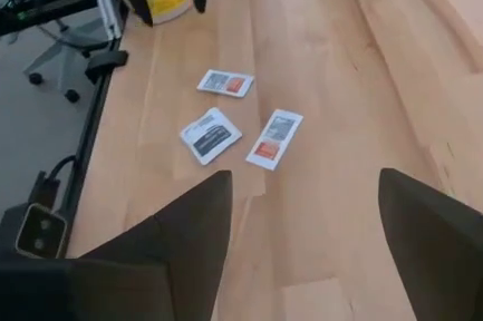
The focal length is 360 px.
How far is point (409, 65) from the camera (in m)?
0.366
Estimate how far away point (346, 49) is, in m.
0.401
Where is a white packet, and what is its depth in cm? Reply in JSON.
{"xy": [269, 148], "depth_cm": 34.4}
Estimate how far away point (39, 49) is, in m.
2.223
